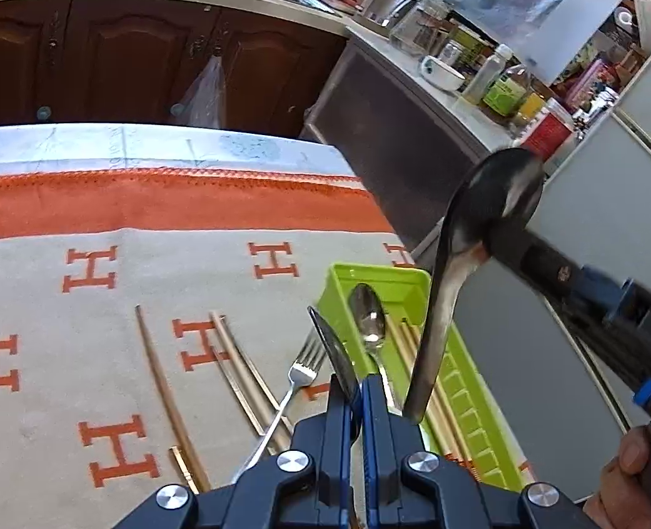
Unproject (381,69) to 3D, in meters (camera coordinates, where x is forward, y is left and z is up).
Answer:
(0.851, -0.131, 0.479)

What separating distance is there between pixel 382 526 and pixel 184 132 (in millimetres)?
493

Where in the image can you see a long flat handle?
(468, 259)

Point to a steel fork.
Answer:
(297, 372)

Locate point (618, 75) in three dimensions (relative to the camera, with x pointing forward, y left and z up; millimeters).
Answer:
(549, -591, 406)

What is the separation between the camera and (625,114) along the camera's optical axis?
45.4cm

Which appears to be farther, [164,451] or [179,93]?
[179,93]

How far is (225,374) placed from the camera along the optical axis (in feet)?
0.896

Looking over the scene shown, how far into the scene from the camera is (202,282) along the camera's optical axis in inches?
12.51

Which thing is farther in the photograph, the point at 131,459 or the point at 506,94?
the point at 506,94

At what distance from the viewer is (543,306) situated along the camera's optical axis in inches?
24.30

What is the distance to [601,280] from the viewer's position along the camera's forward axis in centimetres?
11.2

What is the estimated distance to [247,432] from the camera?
250mm

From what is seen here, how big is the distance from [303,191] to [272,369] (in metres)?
0.250

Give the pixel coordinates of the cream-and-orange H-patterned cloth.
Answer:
(37, 366)

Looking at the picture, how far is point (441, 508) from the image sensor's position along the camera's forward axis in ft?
0.201

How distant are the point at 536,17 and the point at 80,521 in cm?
128.5

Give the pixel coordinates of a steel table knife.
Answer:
(334, 350)

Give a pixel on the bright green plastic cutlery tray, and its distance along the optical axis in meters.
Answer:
(469, 403), 0.317 meters

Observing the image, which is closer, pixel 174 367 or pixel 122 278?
pixel 174 367

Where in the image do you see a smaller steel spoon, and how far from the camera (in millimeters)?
(369,316), 341 millimeters

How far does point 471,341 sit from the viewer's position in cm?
74.4

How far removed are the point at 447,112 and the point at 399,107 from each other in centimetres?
15.5
